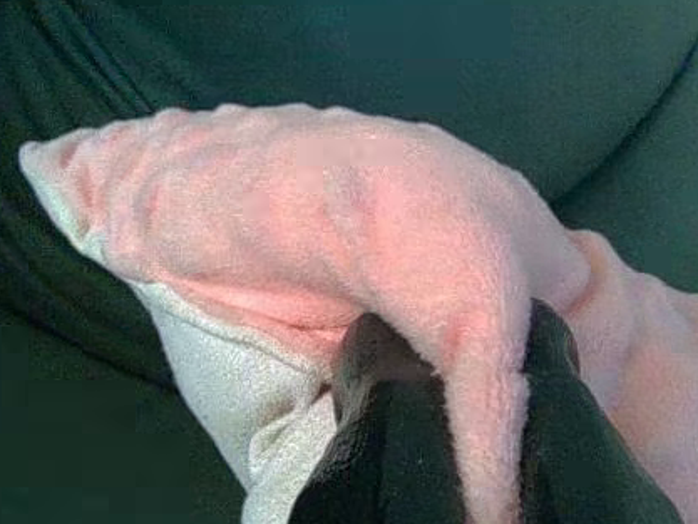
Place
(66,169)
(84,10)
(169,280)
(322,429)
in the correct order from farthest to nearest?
(84,10) → (66,169) → (169,280) → (322,429)

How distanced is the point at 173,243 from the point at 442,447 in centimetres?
8.6

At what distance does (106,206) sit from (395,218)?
9.6cm

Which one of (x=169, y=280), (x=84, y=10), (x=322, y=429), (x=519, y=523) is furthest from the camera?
(x=84, y=10)

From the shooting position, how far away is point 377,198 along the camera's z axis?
9.5cm

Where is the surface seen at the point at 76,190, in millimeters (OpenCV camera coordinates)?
(-69, -18, 179)

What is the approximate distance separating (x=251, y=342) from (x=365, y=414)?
60mm

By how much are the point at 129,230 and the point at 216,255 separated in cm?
3.2

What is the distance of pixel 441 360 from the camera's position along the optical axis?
72 millimetres

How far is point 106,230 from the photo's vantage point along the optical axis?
0.514ft

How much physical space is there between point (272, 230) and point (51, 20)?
44.0 centimetres

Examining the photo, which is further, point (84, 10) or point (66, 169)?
point (84, 10)

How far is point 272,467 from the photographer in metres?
0.121

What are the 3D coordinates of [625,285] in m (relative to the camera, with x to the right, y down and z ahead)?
(0.053, 0.004, 0.124)

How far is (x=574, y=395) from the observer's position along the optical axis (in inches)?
2.58

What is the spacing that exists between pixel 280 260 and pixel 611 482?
0.218 ft

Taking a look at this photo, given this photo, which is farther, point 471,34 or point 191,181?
point 471,34

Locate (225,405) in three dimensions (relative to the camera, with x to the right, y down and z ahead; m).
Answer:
(-0.024, 0.029, 0.136)

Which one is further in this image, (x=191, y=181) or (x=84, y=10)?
(x=84, y=10)

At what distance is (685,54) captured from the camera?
61.3 centimetres

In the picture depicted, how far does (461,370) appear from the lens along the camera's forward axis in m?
0.069

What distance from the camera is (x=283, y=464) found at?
11.8cm

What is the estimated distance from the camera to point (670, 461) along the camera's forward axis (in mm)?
100
